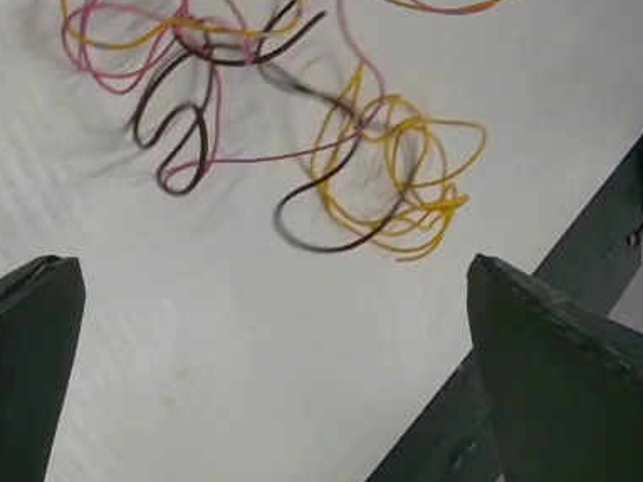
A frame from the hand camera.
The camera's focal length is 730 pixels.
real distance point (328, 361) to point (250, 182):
0.109 m.
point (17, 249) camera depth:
0.214 m.
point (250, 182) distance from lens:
0.279 m.
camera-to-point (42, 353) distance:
0.125 m.
